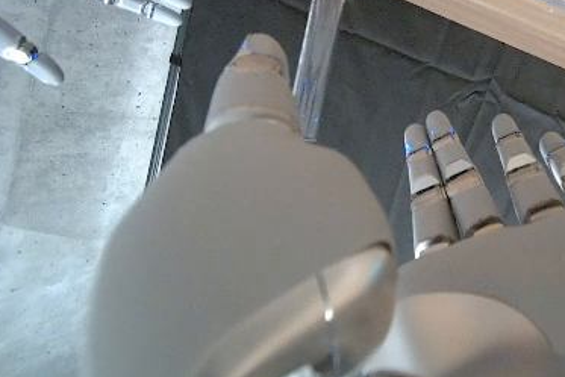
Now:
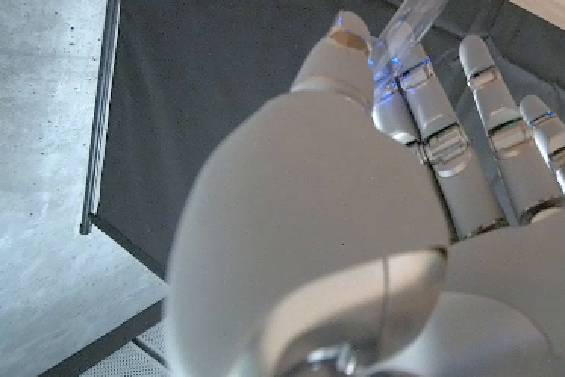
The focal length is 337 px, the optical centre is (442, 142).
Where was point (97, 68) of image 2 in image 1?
[156, 127]
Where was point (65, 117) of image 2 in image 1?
[126, 170]
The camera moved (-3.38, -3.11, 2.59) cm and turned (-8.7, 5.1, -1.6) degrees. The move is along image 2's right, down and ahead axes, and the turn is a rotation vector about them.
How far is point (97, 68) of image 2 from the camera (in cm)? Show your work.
Match in image 1: (156, 127)
Lens distortion: small, but non-square pixels can throw off triangulation
Depth by eye ≈ 81.9 cm
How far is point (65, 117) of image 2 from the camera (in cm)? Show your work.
Match in image 1: (126, 170)
Lens distortion: small
With the camera's turn undone = (126, 170) rotated by (8.7, -5.1, 1.6) degrees = (64, 109)
Shift in y = 109 - 117 = -8 px, too small to triangulate
Depth by eye ≈ 80.7 cm
